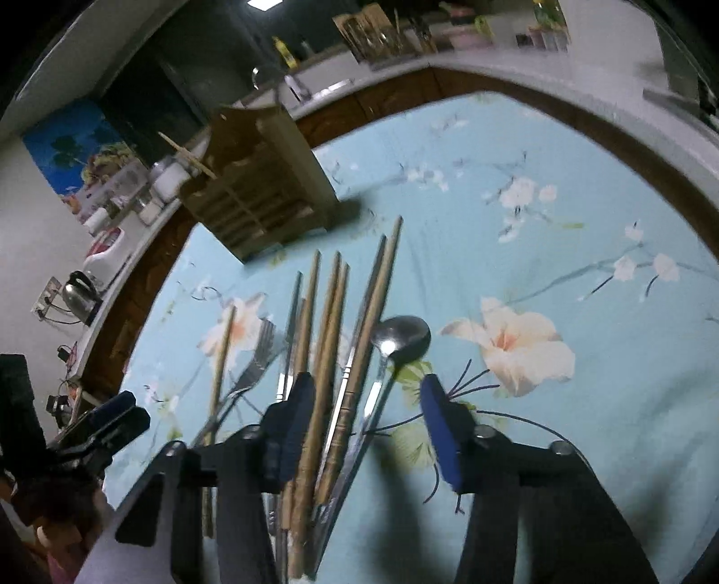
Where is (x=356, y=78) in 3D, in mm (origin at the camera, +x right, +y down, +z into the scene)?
(-54, -1357, 1219)

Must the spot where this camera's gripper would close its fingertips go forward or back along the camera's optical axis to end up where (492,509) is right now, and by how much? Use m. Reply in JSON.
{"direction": "back", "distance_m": 0.083}

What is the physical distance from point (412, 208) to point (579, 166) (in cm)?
18.5

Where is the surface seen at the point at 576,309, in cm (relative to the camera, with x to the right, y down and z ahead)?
(12.3, 0.1, 12.7)

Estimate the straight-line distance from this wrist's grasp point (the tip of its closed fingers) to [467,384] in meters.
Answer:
0.054

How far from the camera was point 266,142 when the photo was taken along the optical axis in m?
0.208

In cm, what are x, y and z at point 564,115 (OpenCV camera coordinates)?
(29.7, -28.8, 25.4)

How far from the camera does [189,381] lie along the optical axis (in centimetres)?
24.8

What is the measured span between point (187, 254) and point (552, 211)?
0.643 meters

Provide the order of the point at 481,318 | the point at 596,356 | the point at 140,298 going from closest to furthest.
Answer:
the point at 596,356
the point at 481,318
the point at 140,298

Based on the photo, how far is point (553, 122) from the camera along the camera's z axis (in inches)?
9.76

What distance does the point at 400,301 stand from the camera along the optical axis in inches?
7.45

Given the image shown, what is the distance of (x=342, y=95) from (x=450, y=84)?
47.1cm

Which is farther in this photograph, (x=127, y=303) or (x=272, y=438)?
(x=127, y=303)

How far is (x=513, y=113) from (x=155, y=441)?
0.648 meters

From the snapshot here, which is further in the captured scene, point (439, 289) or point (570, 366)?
point (439, 289)

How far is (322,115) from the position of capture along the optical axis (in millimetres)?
1008

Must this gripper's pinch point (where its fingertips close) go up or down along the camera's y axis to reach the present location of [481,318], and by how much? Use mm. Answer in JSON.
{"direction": "up", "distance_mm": 30}

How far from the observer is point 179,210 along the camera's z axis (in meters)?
1.208

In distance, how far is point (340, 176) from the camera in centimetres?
36.8

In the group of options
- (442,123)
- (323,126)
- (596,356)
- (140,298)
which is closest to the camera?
(596,356)

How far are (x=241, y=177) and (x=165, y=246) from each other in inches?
48.69

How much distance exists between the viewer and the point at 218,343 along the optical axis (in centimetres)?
26.1

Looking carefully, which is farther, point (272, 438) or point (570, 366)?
point (570, 366)

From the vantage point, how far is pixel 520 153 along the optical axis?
0.231 m

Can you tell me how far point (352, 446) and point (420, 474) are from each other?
43 millimetres

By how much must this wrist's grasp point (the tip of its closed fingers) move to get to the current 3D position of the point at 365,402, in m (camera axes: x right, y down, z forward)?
(-0.001, 0.019, 0.028)
